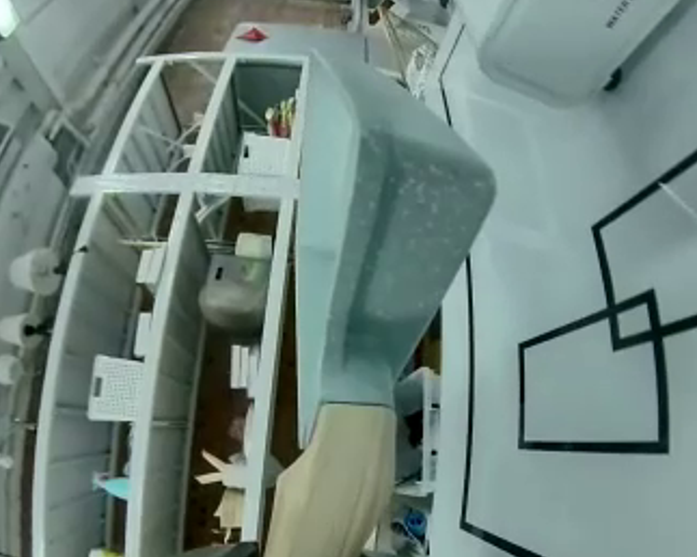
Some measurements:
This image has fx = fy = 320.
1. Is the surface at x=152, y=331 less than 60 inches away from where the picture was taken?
yes
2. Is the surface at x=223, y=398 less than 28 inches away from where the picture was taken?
no
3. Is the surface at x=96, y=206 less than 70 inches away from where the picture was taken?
yes
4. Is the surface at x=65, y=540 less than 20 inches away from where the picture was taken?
no
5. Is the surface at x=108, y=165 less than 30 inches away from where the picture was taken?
no
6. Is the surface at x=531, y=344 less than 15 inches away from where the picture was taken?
yes
